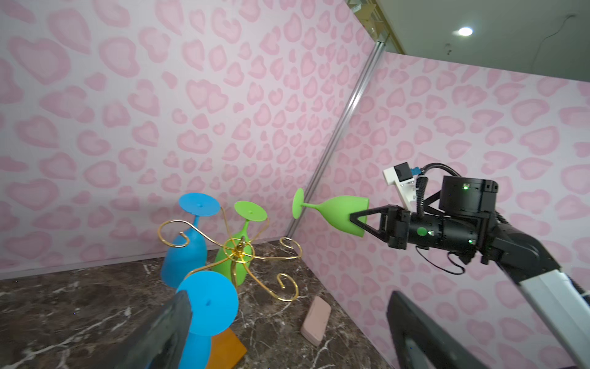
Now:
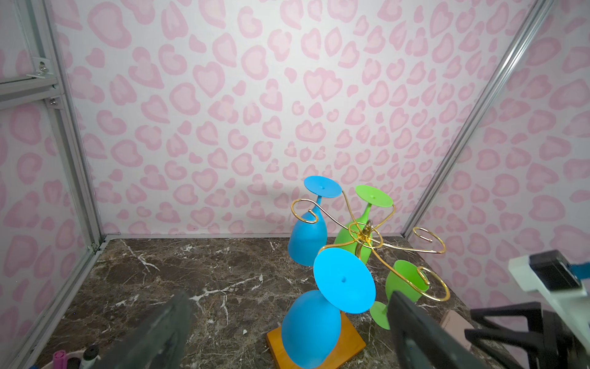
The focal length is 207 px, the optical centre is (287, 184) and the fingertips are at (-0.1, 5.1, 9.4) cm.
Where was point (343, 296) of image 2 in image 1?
[207, 320]
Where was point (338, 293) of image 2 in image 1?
[202, 318]
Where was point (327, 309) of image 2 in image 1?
[191, 339]
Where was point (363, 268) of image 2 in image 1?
[230, 286]
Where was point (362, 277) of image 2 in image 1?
[227, 296]
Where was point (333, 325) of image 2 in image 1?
[200, 354]
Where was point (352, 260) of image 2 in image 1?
[219, 280]
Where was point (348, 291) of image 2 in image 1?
[211, 314]
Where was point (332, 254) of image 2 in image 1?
[198, 279]
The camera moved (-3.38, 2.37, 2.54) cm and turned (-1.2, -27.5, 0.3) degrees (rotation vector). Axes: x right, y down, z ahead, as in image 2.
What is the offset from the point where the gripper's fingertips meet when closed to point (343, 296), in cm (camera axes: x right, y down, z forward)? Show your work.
In image 1: (207, 320)
Lens distortion: small
With the camera's turn undone = (207, 320) rotated by (1.2, 27.5, -0.3) degrees = (311, 306)
Shift in x = 311 − 343 = -32 px
Pixels from centre = 311 − 287 = 24 px
Depth = (focal length × move right − pixels from centre × move ahead) ÷ shift = (207 × (-3.38) − 24 × 2.54) ÷ (-32) = (-699.66 − 60.96) ÷ (-32) = -760.62 ÷ (-32) = 23.8 cm
Right of the camera ≈ 6.6 cm
Down from the camera ≈ 12.1 cm
Offset = (right, down, depth) − fingertips = (6.6, 12.1, 23.8) − (-0.1, 5.1, 9.4) = (6.7, 7.0, 14.4) cm
Between the fingers? no
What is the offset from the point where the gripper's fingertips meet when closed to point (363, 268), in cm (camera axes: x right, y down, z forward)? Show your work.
In image 1: (230, 286)
Lens distortion: small
With the camera's turn undone = (230, 286) rotated by (1.2, 27.5, -0.3) degrees = (332, 279)
Shift in x = 332 − 363 = -31 px
Pixels from centre = 332 − 287 = 45 px
Depth = (focal length × move right − pixels from centre × move ahead) ÷ shift = (207 × (-3.38) − 45 × 2.54) ÷ (-31) = (-699.66 − 114.3) ÷ (-31) = -813.96 ÷ (-31) = 26.3 cm
Right of the camera ≈ 9.7 cm
Down from the camera ≈ 10.0 cm
Offset = (right, down, depth) − fingertips = (9.7, 10.0, 26.3) − (-0.1, 5.1, 9.4) = (9.8, 4.9, 16.9) cm
Between the fingers? no
